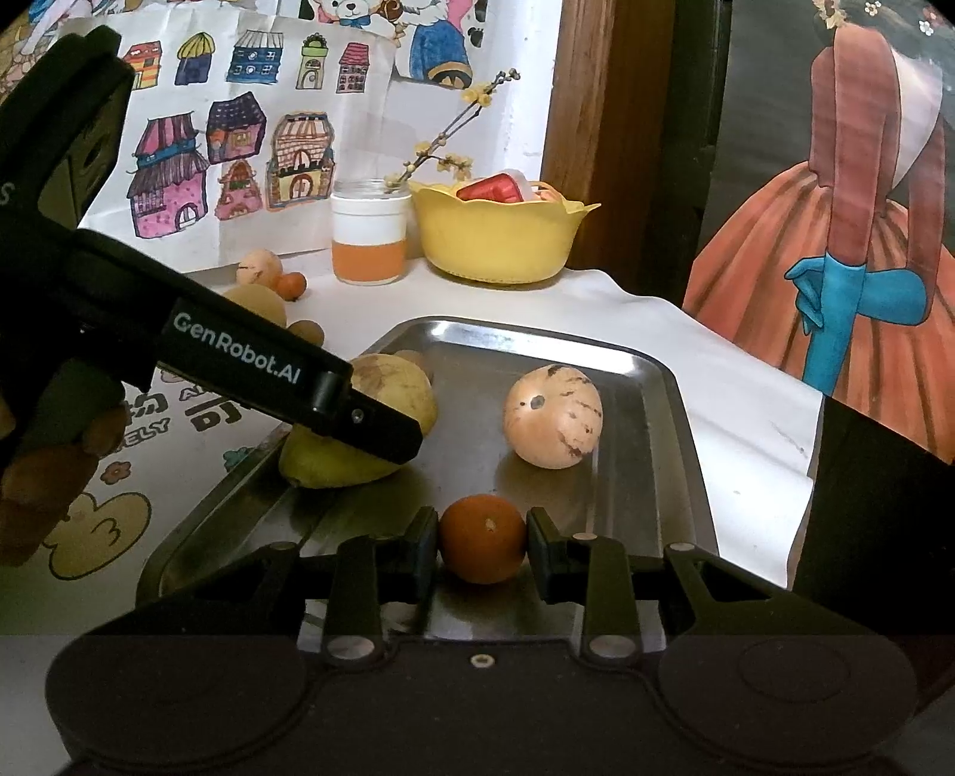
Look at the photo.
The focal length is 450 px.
1. If someone who confuses left with right were asked to point at the object on the left here, which would they point at, the large round yellow fruit at x=313, y=462 or the tan round fruit at x=552, y=407?
a. the large round yellow fruit
b. the tan round fruit
b
2. To decrease the gap between the large round yellow fruit at x=313, y=462 and the tan round fruit at x=552, y=407 by moving only the large round yellow fruit at x=313, y=462, do I sweep it left or right in the image?
a. right
b. left
a
3. If air were blown at the metal tray at x=638, y=491 from the outside inward toward the photo's middle, which way would the metal tray at x=638, y=491 be pushed, right or left?
a. right
b. left
b
